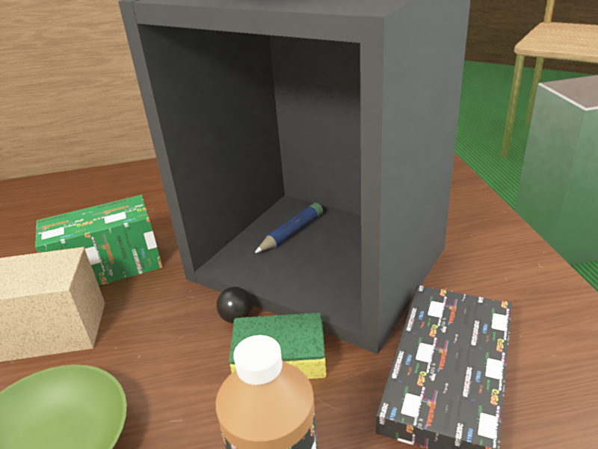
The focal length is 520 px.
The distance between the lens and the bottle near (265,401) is 0.34 metres.
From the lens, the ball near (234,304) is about 0.55 metres away.
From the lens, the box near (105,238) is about 0.62 metres away.
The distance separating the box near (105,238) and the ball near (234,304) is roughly 0.19 metres.
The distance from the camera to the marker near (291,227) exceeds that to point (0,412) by 0.19 metres.
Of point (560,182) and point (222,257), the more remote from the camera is point (560,182).
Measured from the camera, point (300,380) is 0.36 metres away.
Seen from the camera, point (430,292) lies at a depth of 0.55 metres.
